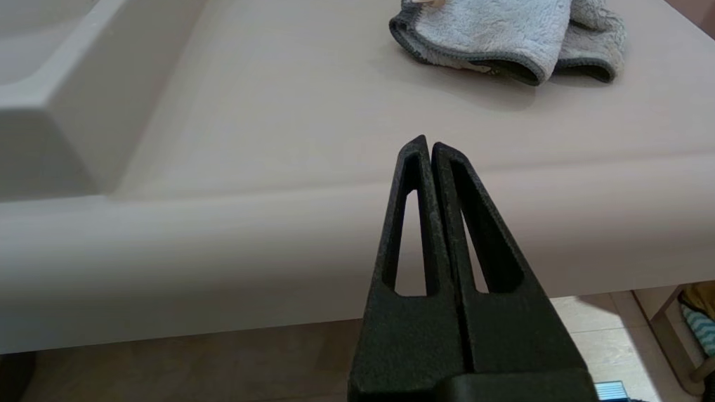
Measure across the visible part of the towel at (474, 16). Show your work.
Real span: about 14.5 cm
Edges: (390, 21), (607, 9)
Span in pixels = sqrt((607 - 390)^2 + (21 - 9)^2) = 217 px
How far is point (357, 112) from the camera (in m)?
0.262
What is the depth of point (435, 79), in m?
0.286
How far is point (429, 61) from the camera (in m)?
0.298
